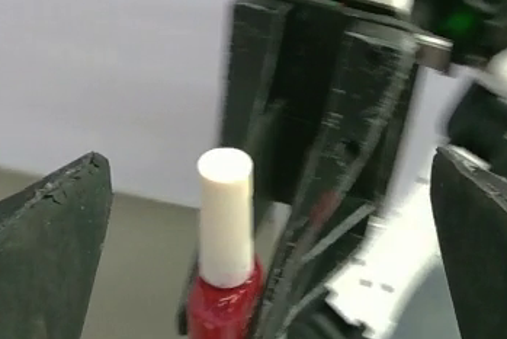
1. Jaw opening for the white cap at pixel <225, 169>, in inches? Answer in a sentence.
The white cap at pixel <225, 169> has a width of 0.6in.
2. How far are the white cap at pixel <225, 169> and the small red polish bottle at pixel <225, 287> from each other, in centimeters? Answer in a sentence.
The distance from the white cap at pixel <225, 169> to the small red polish bottle at pixel <225, 287> is 4.6cm.
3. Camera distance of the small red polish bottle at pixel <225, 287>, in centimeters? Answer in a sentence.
The range from the camera to the small red polish bottle at pixel <225, 287> is 17.8cm.
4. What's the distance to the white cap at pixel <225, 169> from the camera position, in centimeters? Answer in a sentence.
The camera sees the white cap at pixel <225, 169> at a depth of 15.6cm.
